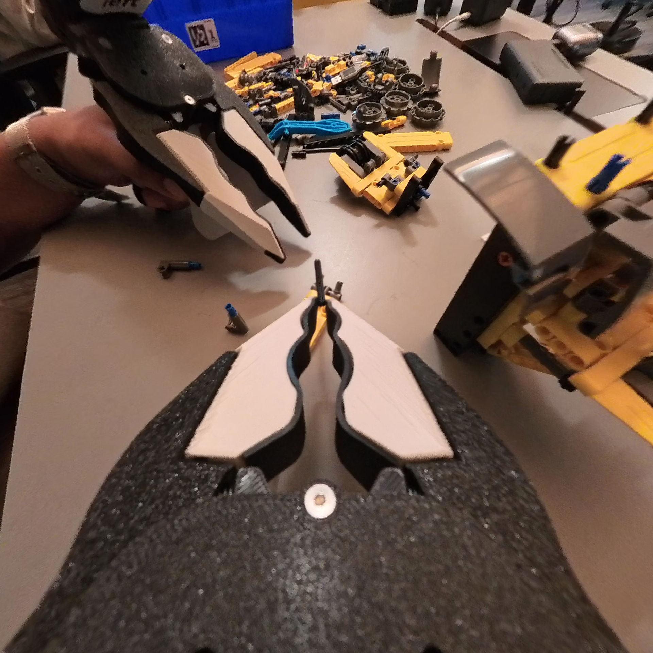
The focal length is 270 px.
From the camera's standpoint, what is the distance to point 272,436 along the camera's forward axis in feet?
0.221

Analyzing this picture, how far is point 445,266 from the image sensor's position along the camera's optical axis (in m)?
0.227

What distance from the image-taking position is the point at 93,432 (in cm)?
17.3

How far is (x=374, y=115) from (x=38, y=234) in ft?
1.218

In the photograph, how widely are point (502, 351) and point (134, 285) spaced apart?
279mm

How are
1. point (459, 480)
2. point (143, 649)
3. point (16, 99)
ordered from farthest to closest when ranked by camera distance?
point (16, 99) > point (459, 480) > point (143, 649)

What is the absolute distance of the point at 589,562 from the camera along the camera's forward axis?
0.446ft

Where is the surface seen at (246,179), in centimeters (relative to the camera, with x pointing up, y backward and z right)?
(11.9, -22.2, -6.5)

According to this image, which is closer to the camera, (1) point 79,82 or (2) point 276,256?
(2) point 276,256

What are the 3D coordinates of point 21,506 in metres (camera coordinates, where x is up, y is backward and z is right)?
(-0.102, -0.155, -0.172)

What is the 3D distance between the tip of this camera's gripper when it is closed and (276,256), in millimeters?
75

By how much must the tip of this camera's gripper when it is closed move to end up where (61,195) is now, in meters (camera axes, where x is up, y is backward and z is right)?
(0.102, -0.091, -0.236)

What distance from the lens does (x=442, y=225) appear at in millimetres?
249

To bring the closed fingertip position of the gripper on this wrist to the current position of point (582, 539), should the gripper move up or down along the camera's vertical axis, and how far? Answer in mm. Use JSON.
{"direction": "down", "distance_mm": 123}

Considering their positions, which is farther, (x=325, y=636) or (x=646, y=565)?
(x=646, y=565)

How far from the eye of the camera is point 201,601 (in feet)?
0.132

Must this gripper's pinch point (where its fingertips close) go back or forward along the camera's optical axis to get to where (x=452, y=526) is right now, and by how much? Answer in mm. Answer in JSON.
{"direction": "back", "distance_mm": 104}

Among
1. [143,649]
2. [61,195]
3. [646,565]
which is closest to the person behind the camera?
[143,649]

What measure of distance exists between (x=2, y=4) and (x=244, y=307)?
97.2 cm

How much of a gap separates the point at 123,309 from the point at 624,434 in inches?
13.80

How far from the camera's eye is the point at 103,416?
6.98 inches

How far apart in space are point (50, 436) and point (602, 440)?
0.336 metres

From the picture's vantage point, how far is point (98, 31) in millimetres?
153

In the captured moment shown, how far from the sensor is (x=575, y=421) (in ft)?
0.548

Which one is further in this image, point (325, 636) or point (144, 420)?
point (144, 420)

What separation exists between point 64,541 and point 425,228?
324 millimetres

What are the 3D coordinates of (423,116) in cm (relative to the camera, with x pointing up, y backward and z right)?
(24.4, -31.9, 11.3)
